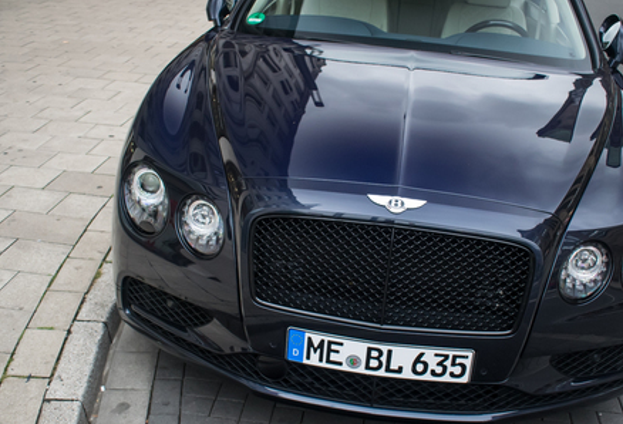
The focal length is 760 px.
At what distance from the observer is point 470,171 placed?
2.50m

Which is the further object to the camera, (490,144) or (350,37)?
(350,37)

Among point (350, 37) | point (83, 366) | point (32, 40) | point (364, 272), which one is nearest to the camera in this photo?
point (364, 272)

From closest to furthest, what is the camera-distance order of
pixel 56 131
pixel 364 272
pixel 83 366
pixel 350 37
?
pixel 364 272 < pixel 83 366 < pixel 350 37 < pixel 56 131

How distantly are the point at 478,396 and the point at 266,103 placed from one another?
1271mm

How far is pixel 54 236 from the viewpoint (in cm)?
393

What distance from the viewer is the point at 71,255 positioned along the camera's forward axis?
3740 mm

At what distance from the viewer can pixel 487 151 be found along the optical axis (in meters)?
2.61

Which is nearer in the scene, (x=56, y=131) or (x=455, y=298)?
(x=455, y=298)

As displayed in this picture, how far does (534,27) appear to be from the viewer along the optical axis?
146 inches

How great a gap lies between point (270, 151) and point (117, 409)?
112cm

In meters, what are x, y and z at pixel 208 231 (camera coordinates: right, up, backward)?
(-0.33, -0.06, -2.49)

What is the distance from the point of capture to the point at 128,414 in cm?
280

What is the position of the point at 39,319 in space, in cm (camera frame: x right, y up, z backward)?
(-112, -44, -317)

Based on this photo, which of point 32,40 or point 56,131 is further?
point 32,40

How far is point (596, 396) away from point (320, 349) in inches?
38.3

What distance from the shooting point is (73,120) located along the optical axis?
5.76 meters

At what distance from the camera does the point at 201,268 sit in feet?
8.16

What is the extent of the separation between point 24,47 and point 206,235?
20.8 feet

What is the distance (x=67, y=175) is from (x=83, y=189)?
0.26 metres

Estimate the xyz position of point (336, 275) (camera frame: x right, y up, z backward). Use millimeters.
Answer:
(79, -199, -2415)

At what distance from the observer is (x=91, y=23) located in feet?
30.6

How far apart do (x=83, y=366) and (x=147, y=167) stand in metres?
0.81
